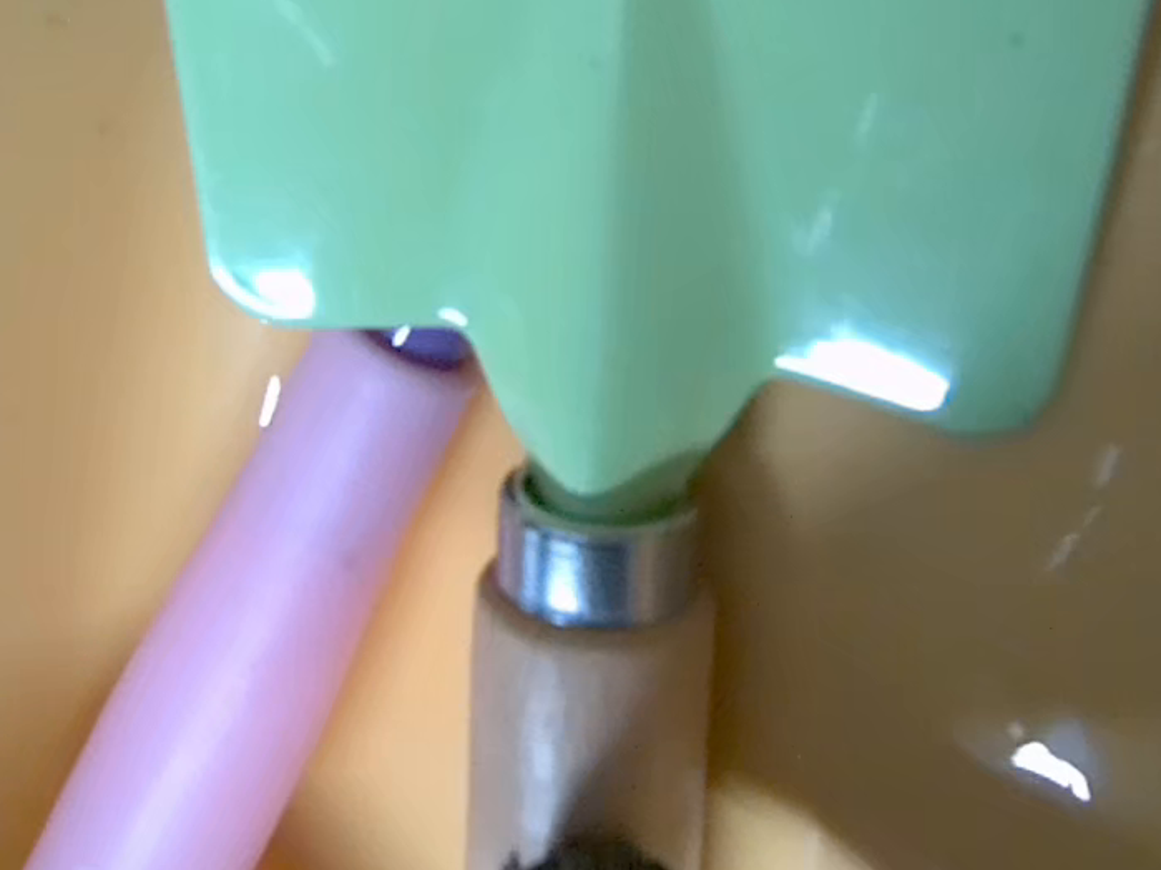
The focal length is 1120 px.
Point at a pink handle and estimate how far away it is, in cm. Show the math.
Position in the image: (186, 772)
Edge pixels: (123, 674), (303, 766)
Span in the image = √((303 - 123)² + (766 - 674)²) = 202 px
Actual span ≈ 2.3 cm
Depth = focal length · actual span / span in the image = 1120 · 2.3 / 202 = 12.8 cm
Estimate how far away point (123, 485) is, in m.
0.14
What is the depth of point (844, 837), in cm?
10.3
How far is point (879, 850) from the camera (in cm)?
10.1
